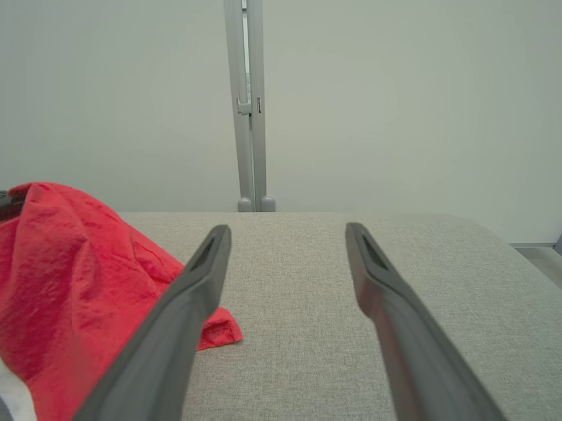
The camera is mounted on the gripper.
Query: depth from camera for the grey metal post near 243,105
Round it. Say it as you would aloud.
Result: Sixty-four centimetres
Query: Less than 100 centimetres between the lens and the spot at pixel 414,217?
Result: Yes
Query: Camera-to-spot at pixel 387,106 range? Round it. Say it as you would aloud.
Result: Sixty-five centimetres
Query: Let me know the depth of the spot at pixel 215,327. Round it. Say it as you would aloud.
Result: Twenty-five centimetres
